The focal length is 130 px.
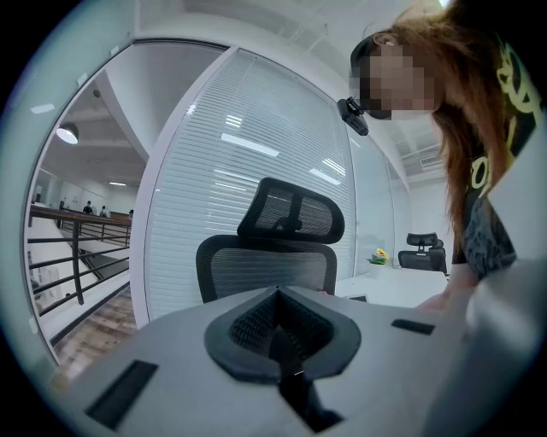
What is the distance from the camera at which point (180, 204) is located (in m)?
0.358

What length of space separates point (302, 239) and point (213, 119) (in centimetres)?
59.7

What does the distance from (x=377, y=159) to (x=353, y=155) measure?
2.302 ft

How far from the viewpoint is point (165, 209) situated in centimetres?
33.3

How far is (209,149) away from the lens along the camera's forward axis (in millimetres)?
415

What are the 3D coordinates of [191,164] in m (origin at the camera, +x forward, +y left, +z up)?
(0.382, 0.288, 0.192)

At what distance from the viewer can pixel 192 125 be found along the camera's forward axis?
0.384m

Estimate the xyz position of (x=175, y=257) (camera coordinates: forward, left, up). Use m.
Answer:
(0.335, 0.309, -0.119)

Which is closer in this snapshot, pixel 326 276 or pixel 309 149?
pixel 326 276

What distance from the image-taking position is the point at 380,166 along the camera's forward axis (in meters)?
1.242

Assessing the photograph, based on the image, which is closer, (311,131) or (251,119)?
(251,119)

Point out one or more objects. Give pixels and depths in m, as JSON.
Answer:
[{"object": "chair", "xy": [272, 248], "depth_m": 0.416}]

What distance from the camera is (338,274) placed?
2.219 ft

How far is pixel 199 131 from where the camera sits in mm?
397

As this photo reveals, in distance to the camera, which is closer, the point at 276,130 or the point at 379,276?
the point at 276,130

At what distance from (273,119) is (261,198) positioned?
537 mm

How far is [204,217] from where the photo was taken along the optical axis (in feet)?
1.285

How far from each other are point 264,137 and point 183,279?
2.118ft
